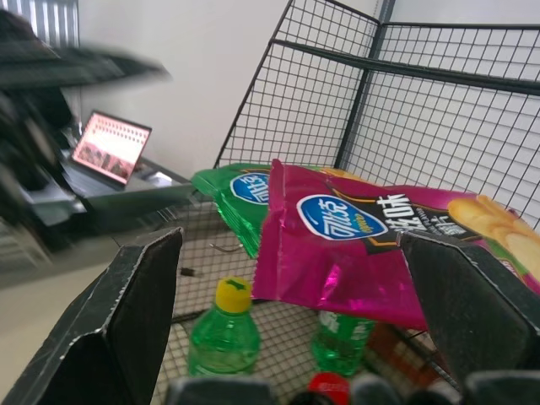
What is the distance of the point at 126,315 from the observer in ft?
0.207

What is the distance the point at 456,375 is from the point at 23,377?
0.086m

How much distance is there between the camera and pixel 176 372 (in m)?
0.329

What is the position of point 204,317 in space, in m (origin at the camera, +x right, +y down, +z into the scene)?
(-0.052, 0.096, 0.278)

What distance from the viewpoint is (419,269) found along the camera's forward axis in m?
0.091

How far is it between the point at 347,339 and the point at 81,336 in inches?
13.18

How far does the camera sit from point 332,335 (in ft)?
1.151

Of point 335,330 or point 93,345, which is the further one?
point 335,330

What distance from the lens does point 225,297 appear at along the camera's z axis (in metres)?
0.265

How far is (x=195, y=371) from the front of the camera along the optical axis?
0.280 metres

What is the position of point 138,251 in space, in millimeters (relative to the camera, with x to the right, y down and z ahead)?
(-29, 11, 76)

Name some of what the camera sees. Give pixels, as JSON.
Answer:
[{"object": "laptop", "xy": [110, 148]}]

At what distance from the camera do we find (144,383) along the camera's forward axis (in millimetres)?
69

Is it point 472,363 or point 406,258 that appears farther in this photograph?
point 406,258

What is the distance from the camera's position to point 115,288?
6.5 centimetres

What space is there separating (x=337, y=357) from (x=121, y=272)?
0.339m

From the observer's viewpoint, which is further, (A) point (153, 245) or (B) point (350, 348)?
(B) point (350, 348)
